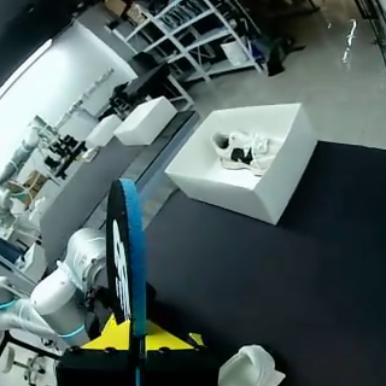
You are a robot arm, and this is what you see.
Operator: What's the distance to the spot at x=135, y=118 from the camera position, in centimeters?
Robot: It's roughly 158.3 centimeters from the lens.
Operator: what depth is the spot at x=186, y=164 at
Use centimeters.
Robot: The camera is 86.0 centimeters from the spot at x=186, y=164.
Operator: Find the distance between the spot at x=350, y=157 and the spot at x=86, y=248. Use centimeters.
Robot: Just about 67.3 centimeters.
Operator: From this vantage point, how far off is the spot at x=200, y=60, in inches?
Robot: It's roughly 162.9 inches from the lens.
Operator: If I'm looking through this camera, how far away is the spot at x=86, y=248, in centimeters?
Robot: Roughly 40.3 centimeters from the viewpoint.
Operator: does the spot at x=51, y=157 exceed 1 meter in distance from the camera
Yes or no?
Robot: Yes.
